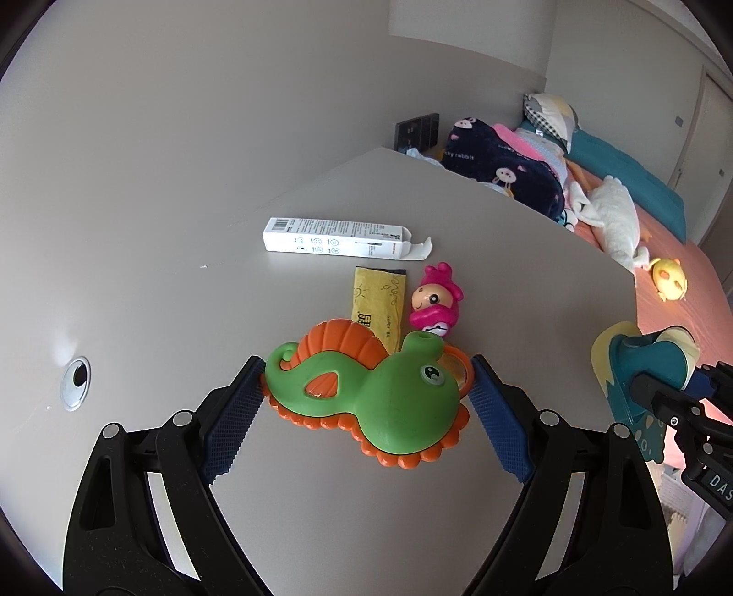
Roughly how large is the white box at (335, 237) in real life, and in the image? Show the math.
True size: about 17.2 cm
Opposite edges: (262, 232), (431, 244)
Size in pixels = sqrt((431 - 262)^2 + (244 - 232)^2) = 169 px
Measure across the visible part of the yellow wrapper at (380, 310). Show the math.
True size: about 4.0 cm
Opposite edges: (352, 308), (402, 312)
Size in pixels = sqrt((402 - 352)^2 + (312 - 308)^2) = 50 px
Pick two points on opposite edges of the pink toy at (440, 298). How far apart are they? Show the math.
True size: about 3.5 cm
Opposite edges: (415, 291), (458, 304)
Size in pixels = sqrt((458 - 415)^2 + (304 - 291)^2) = 45 px
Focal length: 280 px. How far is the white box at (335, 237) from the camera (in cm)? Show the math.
Distance = focal length * true size / size in pixels = 280 * 17.2 / 169 = 28.5 cm
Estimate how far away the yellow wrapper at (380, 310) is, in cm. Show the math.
Distance = focal length * true size / size in pixels = 280 * 4.0 / 50 = 22.4 cm
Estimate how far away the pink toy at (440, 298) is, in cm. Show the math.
Distance = focal length * true size / size in pixels = 280 * 3.5 / 45 = 21.8 cm
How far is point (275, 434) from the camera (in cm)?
17.1
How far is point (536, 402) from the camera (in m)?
0.188
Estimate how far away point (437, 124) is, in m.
0.564
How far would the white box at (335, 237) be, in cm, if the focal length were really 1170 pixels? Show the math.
Distance = focal length * true size / size in pixels = 1170 * 17.2 / 169 = 119.1 cm
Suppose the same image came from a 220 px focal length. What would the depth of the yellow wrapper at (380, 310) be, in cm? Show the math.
Distance = focal length * true size / size in pixels = 220 * 4.0 / 50 = 17.6 cm
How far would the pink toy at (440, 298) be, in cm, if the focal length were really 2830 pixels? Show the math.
Distance = focal length * true size / size in pixels = 2830 * 3.5 / 45 = 220.1 cm
